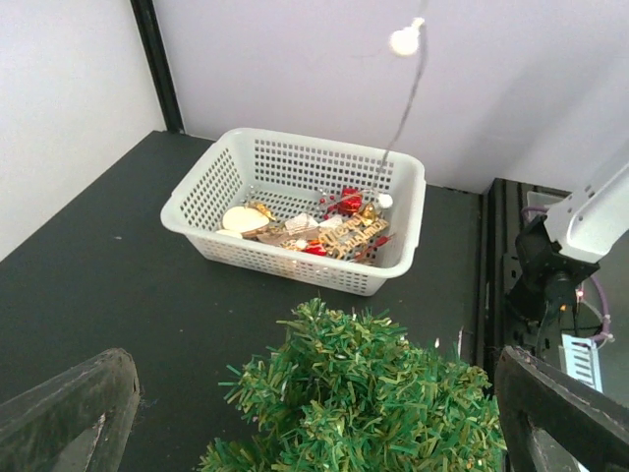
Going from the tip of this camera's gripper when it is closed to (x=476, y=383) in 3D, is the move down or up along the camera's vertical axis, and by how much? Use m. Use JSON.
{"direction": "down", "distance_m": 0.045}

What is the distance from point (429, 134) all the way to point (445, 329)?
15.42 inches

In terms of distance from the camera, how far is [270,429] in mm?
241

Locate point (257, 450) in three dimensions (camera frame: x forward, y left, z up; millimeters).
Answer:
(242, 37, -134)

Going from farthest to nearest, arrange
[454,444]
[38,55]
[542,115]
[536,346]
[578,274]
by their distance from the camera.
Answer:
[542,115] > [38,55] > [536,346] > [578,274] > [454,444]

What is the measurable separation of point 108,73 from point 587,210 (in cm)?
78.7

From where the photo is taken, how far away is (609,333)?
0.529 m

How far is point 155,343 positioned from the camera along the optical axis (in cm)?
50.9

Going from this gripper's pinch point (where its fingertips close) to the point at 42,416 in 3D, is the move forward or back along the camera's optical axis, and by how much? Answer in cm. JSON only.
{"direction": "back", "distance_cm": 3.1}

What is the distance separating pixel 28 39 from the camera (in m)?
0.557

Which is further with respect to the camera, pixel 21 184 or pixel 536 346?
pixel 21 184

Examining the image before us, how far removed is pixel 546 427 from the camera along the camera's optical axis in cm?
7.3

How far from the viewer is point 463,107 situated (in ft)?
2.259

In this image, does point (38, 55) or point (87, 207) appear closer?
point (38, 55)

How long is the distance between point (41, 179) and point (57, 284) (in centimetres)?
18.9

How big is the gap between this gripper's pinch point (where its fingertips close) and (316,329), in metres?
0.139

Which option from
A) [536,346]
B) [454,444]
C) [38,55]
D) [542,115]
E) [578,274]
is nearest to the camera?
[454,444]

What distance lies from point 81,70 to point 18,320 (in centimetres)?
41.8

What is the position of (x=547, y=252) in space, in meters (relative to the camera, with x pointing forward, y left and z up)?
(0.436, -0.265, -0.015)

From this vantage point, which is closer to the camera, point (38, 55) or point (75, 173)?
point (38, 55)

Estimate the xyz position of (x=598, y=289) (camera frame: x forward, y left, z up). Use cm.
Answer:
(57.6, -42.7, -7.7)

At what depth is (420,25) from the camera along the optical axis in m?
0.616

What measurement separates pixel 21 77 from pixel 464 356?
74.3 cm

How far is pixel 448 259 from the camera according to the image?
2.046 feet

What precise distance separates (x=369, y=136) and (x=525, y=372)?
29.41 inches

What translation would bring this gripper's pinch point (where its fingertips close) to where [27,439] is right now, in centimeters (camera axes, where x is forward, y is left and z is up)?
(-3.5, 4.7, 0.1)

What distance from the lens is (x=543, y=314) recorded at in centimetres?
50.1
